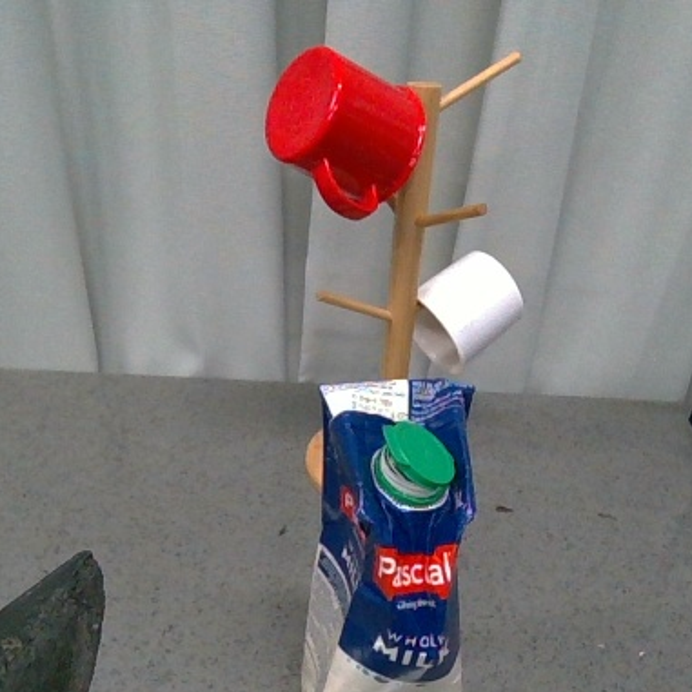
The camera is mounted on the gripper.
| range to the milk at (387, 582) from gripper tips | 6.9 in |
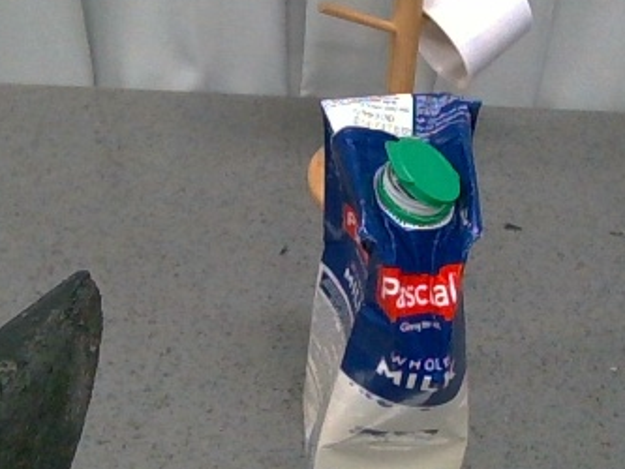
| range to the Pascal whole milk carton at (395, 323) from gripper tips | 7.1 in |
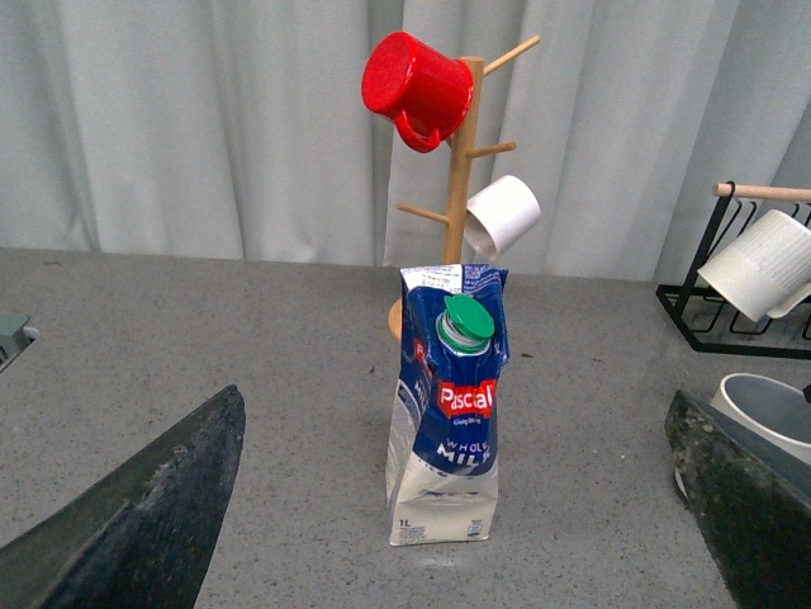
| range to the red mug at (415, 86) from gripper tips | 13.9 in |
